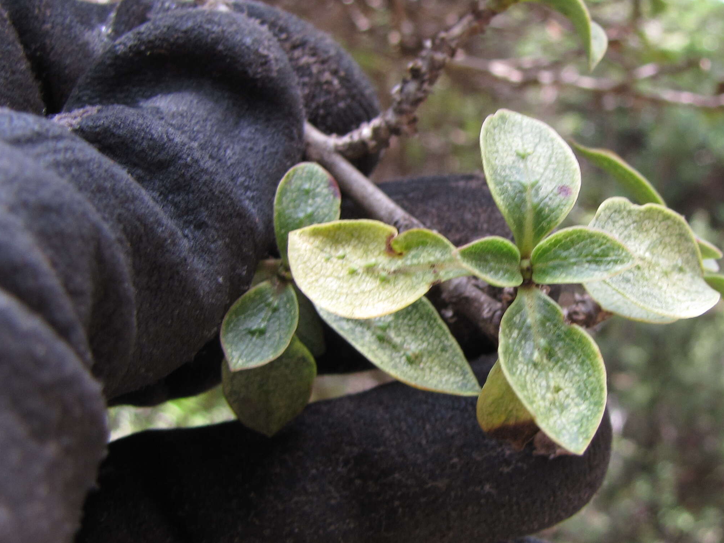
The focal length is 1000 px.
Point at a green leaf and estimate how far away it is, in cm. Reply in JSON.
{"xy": [368, 266], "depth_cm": 11.1}
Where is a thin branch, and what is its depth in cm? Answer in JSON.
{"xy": [400, 222], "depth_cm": 13.1}
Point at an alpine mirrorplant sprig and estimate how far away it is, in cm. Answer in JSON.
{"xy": [524, 263], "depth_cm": 11.4}
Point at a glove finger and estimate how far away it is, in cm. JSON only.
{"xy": [305, 506], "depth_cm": 14.2}
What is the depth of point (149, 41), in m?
0.133
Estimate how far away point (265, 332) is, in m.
0.120
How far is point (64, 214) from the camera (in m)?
0.093
